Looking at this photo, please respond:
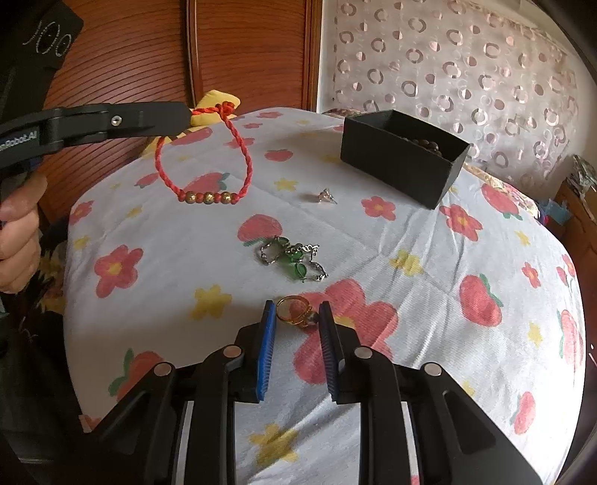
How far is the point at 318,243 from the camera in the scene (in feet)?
0.554

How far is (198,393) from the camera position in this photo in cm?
5.4

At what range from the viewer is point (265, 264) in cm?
15.5

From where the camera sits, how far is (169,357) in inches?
4.26

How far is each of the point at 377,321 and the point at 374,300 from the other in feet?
0.050

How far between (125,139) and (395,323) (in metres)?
0.907

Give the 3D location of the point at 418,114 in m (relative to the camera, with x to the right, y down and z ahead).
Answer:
(1.038, -1.175, 1.508)

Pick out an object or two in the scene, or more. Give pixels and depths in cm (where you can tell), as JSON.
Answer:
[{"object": "bed", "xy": [428, 269], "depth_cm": 15.4}, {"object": "red cord bracelet", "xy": [203, 179]}, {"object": "gold ring", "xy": [294, 311]}]

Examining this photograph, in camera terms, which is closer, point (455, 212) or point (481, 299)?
point (481, 299)

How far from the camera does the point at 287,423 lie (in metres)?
0.089

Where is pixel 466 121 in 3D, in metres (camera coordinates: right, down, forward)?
(1.370, -1.055, 1.262)

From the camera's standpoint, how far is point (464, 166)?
3.032 ft

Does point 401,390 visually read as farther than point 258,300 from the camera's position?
No

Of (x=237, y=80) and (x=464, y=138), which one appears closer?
(x=237, y=80)

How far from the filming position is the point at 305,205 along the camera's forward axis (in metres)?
0.198

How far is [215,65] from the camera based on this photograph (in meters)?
0.637

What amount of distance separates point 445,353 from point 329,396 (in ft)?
0.252

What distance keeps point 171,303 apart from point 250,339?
0.076 meters
